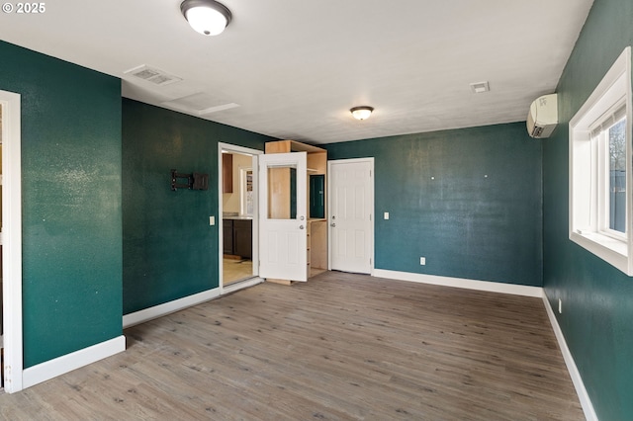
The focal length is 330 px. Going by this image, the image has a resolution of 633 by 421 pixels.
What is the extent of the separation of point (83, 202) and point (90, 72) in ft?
3.51

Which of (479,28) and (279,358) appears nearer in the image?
(479,28)

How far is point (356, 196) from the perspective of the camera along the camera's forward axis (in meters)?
5.97

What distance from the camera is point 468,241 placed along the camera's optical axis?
4.96 m

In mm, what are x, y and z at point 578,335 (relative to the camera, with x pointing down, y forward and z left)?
(867, 2289, -1813)

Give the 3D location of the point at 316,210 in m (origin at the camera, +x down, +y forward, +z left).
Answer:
(-0.01, 6.28, -0.01)

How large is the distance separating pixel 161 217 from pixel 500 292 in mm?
4642

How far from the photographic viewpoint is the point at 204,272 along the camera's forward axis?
4.39m

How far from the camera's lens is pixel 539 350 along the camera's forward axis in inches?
114

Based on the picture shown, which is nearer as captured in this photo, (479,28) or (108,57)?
(479,28)

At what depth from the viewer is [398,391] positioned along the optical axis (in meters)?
2.29

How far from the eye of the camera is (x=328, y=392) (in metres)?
2.29

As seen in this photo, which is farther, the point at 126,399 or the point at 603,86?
the point at 126,399

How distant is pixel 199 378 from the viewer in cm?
247

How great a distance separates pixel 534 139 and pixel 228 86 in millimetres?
4002

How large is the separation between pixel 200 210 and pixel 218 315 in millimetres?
1382

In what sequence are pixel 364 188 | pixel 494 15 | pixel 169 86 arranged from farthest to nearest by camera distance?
pixel 364 188
pixel 169 86
pixel 494 15

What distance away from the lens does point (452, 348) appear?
2949mm

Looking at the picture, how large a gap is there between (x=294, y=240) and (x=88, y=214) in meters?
2.88

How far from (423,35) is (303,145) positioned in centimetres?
344

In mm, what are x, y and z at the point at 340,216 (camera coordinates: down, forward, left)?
(120, 6141, -450)

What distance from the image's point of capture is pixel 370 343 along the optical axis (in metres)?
3.06

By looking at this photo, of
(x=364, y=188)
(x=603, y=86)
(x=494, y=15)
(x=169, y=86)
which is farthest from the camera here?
(x=364, y=188)
